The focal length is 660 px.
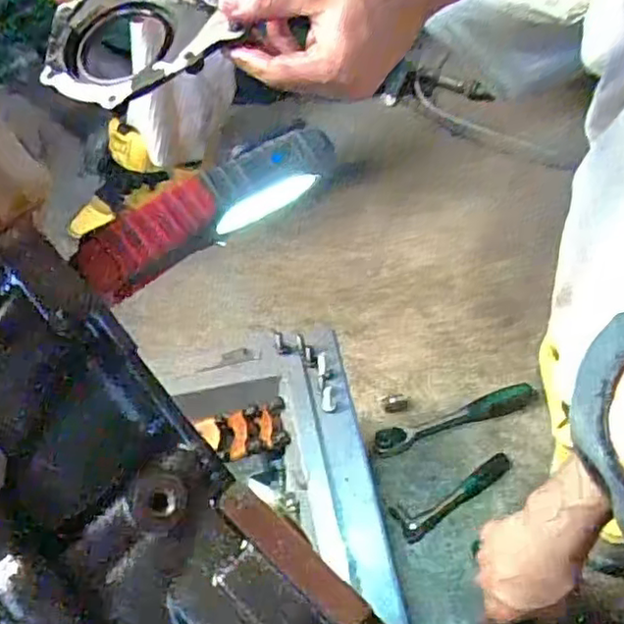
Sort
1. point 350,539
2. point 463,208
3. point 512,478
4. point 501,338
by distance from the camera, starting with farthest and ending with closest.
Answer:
point 463,208 > point 501,338 > point 512,478 > point 350,539

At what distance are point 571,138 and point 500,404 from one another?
1.583 feet

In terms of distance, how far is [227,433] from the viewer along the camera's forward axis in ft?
1.969

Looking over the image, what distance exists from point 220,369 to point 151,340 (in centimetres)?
24.0

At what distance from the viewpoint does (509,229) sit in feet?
3.287

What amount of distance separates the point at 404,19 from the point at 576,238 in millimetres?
289

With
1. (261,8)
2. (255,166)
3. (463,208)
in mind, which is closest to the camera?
(255,166)

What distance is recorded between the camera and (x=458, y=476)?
710mm

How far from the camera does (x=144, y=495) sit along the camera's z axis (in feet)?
0.894

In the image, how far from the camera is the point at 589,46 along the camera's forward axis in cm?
51.0

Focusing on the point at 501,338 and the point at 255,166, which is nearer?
the point at 255,166

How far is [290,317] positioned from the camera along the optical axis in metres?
0.879

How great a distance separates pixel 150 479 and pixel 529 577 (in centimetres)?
37.0

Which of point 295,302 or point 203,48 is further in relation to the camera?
point 295,302

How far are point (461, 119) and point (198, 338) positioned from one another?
0.533 meters

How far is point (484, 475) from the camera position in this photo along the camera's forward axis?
709 mm

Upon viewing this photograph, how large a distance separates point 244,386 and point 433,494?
240 mm

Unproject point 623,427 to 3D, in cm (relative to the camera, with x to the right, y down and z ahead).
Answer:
(15.0, 5.6, 32.0)

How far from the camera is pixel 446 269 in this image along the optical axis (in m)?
0.917

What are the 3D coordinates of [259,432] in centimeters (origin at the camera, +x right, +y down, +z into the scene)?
(-4.8, 10.9, 60.1)

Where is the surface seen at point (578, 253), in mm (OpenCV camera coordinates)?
(243, -53, 604)

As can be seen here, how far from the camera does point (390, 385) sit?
79.7 cm

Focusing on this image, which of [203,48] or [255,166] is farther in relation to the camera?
[203,48]
